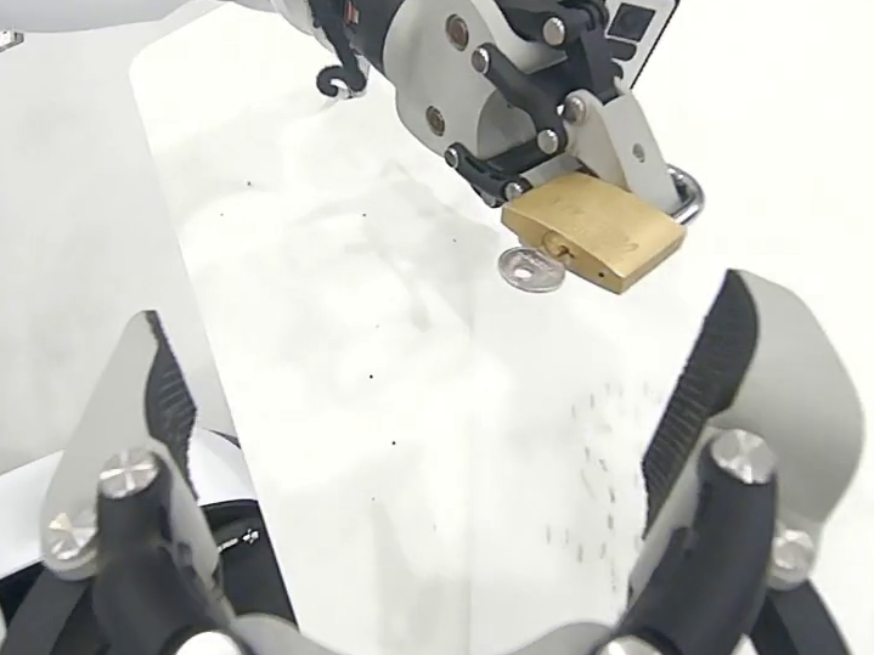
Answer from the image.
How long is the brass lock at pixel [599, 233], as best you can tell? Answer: 1.9 in
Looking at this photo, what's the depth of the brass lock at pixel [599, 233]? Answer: 6.6 in
